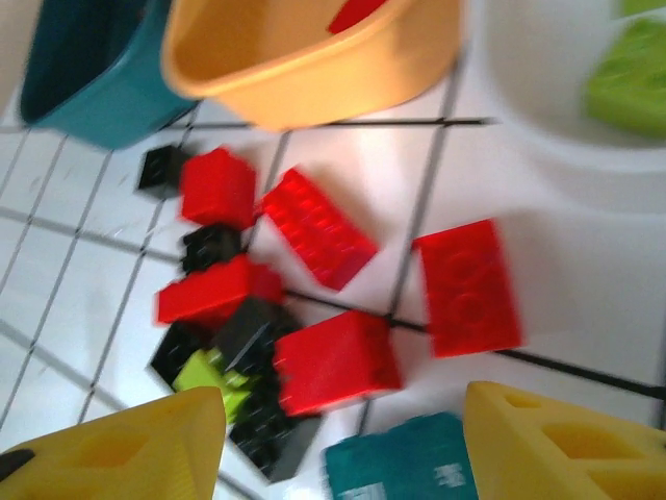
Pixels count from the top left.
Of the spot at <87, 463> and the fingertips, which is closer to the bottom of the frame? The spot at <87, 463> is closer to the bottom edge than the fingertips.
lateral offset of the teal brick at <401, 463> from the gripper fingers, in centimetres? The lateral move that lines the hand up with the teal brick at <401, 463> is 2 centimetres to the right.
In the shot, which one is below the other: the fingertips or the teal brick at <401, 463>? The teal brick at <401, 463> appears below the fingertips in the shot.
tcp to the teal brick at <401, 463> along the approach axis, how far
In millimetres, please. The teal brick at <401, 463> lies ahead of the gripper tips, along the gripper axis, by 29 millimetres.
